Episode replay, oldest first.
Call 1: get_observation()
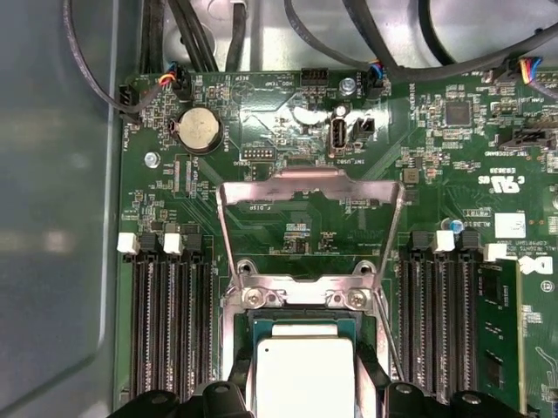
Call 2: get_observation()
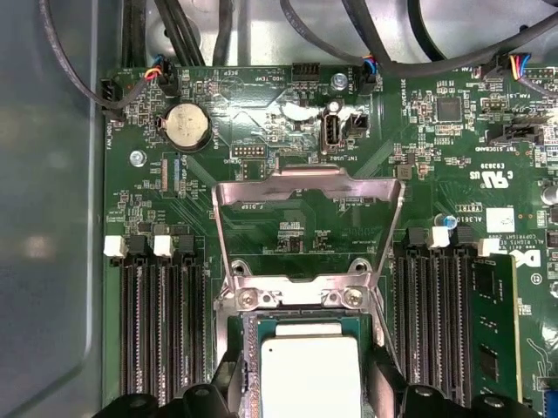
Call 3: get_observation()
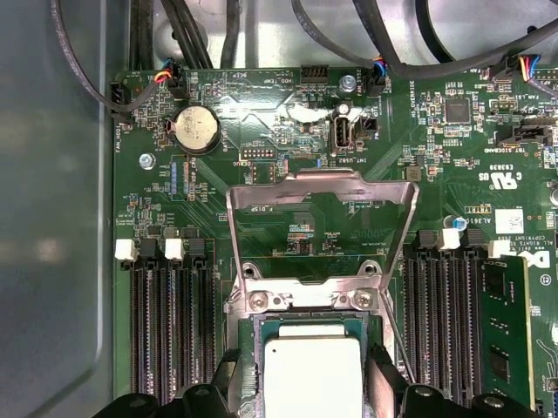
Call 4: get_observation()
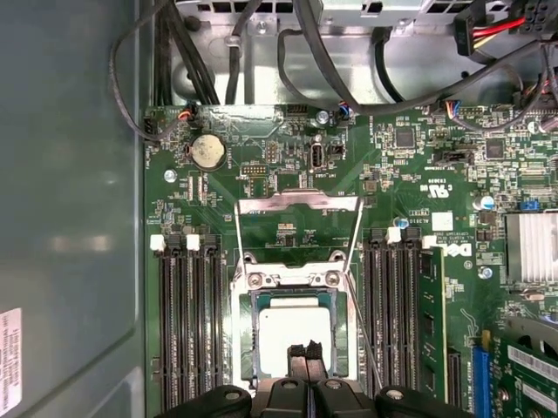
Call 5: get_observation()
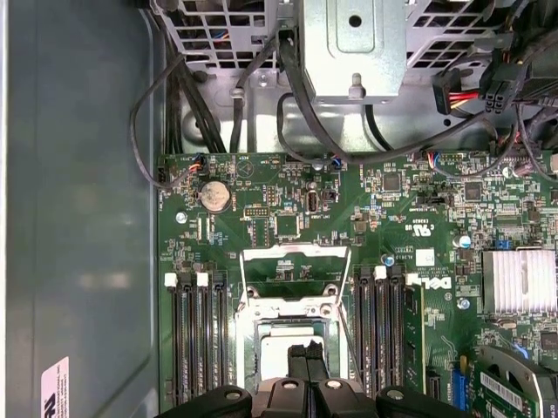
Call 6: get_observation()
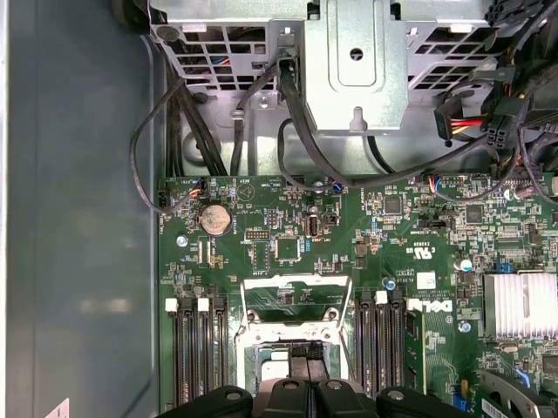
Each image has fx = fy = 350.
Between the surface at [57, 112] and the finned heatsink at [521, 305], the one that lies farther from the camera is the finned heatsink at [521, 305].
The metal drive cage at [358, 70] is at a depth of 16.0cm.
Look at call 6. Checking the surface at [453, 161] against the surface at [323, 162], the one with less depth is the surface at [323, 162].
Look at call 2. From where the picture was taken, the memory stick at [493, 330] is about 13.7cm away.
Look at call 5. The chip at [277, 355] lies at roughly 22.8cm from the camera.
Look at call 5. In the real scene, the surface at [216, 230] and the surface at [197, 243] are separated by 1.6cm, point to point.
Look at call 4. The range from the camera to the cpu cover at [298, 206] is 21.3cm.
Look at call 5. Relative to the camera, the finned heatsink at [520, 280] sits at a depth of 23.0cm.
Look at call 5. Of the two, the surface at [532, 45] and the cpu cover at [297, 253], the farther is the cpu cover at [297, 253].
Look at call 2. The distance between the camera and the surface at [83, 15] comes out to 14.8cm.
